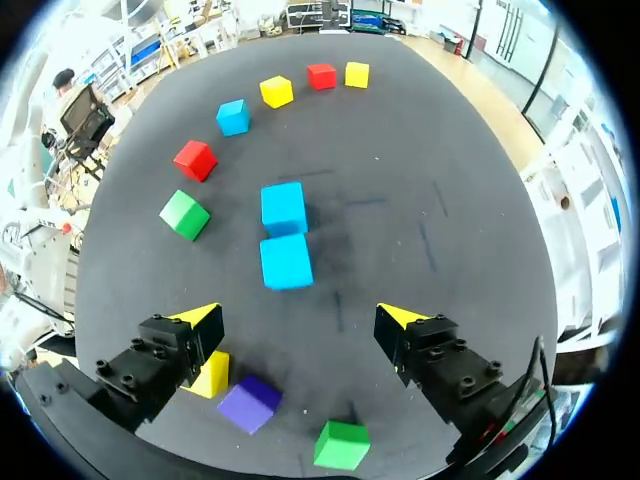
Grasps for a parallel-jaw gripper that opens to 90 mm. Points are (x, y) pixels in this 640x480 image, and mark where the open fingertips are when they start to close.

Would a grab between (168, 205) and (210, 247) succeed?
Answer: Yes

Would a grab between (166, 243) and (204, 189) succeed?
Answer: Yes

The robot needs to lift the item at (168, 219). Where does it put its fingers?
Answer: [[170, 249], [211, 191]]

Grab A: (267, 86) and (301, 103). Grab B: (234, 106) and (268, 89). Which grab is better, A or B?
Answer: A

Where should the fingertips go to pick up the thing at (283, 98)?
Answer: [[260, 104], [294, 89]]

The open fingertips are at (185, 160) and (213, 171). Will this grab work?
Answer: Yes

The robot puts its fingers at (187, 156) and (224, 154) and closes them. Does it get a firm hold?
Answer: Yes

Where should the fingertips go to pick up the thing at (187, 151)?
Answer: [[171, 171], [232, 156]]

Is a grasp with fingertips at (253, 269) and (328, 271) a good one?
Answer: Yes

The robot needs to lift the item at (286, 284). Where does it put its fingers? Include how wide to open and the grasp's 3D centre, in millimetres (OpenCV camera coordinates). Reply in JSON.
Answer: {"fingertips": [[255, 273], [326, 260]], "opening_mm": 53, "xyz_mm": [-12, 25, 152]}

